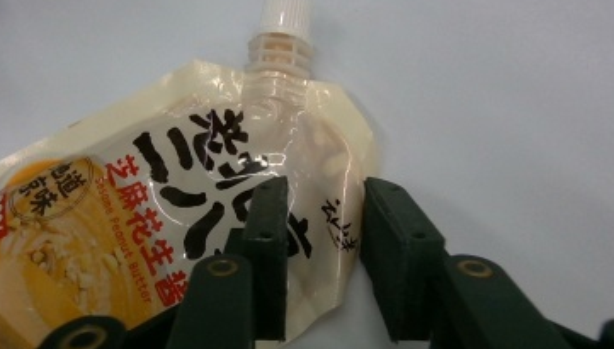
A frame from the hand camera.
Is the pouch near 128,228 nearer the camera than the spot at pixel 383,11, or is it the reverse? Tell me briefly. It looks like the pouch near 128,228 is nearer.
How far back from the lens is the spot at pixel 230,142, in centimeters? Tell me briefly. Looks like 11.6cm.
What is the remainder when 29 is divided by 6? The remainder is 5.
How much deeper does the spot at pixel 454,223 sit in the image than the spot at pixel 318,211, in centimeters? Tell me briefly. Something like 2.0cm.
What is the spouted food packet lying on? A plain, pale surface
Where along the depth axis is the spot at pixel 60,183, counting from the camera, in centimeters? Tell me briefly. It's 10.6cm away.
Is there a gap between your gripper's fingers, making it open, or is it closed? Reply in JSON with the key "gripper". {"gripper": "open"}
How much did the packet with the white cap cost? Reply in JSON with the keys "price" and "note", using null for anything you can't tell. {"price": null, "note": "can't tell the price from the photo"}
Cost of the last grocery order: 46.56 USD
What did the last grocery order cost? 46.56 USD
